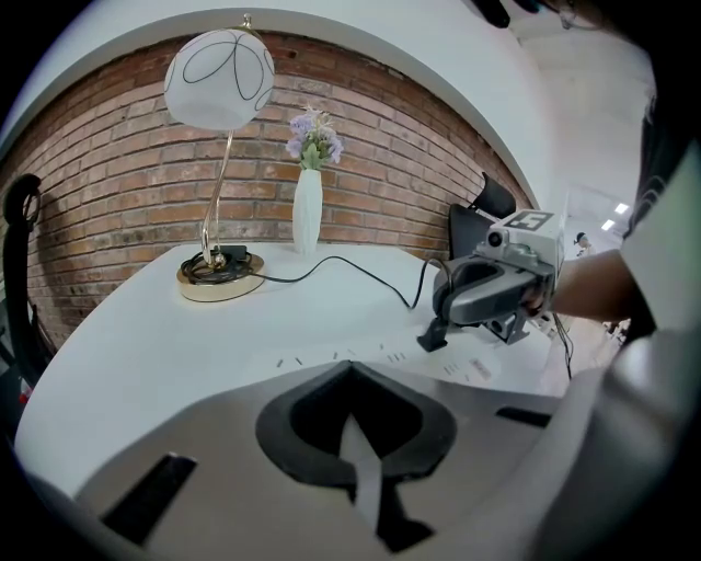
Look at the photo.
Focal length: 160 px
Q: Distance of the point at column 266, row 290 from the lens in millimetres? Use a full sentence.
A: The depth of the point at column 266, row 290 is 241 mm.
Q: Could you estimate how far the point at column 285, row 226 is from the camera in millimetres? Use a full sentence.
A: The range from the camera to the point at column 285, row 226 is 492 mm.
Q: What distance separates the point at column 418, row 231 from the camera in millimetres? Use a full sentence.
A: From where the picture was taken, the point at column 418, row 231 is about 722 mm away.
Q: Tell which is farther away: the point at column 329, row 273 or the point at column 435, row 146. Use a full sentence.
A: Of the point at column 329, row 273 and the point at column 435, row 146, the more remote from the camera is the point at column 435, row 146.
